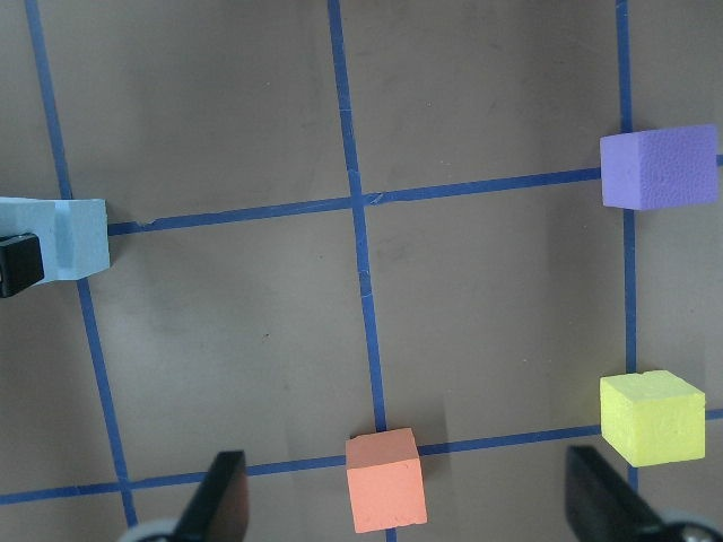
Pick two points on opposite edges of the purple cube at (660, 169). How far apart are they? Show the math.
Physical size ≈ 5.9 cm
Edge pixels: (656, 130), (664, 207)
Apparent size = √((664 − 656)² + (207 − 130)²) = 77 px
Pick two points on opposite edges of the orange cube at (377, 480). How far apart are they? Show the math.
Physical size ≈ 6.0 cm
Edge pixels: (349, 485), (420, 474)
Apparent size = √((420 − 349)² + (485 − 474)²) = 72 px
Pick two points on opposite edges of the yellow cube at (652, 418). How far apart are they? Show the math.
Physical size ≈ 8.1 cm
Edge pixels: (651, 372), (654, 464)
Apparent size = √((654 − 651)² + (464 − 372)²) = 92 px
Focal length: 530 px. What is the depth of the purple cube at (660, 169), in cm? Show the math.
Depth = focal length × physical size ÷ apparent size = 530 × 5.9 ÷ 77 = 40.6 cm
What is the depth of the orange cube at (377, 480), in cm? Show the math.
Depth = focal length × physical size ÷ apparent size = 530 × 6.0 ÷ 72 = 44.2 cm
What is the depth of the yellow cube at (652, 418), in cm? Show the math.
Depth = focal length × physical size ÷ apparent size = 530 × 8.1 ÷ 92 = 46.7 cm
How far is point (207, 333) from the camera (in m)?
0.471
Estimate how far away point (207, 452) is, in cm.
49.1
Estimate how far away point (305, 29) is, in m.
0.430
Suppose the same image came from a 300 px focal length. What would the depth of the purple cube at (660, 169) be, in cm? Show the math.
Depth = focal length × physical size ÷ apparent size = 300 × 5.9 ÷ 77 = 23.0 cm
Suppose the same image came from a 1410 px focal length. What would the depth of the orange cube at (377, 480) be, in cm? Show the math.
Depth = focal length × physical size ÷ apparent size = 1410 × 6.0 ÷ 72 = 117.5 cm
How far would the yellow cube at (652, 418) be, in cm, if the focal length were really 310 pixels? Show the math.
Depth = focal length × physical size ÷ apparent size = 310 × 8.1 ÷ 92 = 27.3 cm
